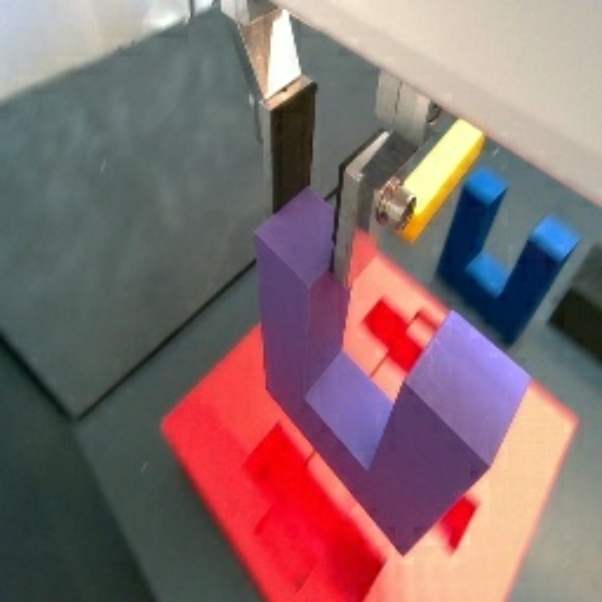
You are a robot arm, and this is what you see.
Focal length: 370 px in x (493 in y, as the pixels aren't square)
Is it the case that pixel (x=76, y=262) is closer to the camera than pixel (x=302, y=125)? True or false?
False
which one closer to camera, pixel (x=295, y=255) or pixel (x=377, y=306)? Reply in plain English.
Pixel (x=295, y=255) is nearer.
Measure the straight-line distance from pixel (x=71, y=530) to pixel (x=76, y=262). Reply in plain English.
Around 176mm, point to point.
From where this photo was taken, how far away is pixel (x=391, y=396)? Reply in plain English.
Around 305mm.
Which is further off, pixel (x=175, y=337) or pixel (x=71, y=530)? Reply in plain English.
Pixel (x=175, y=337), by depth.
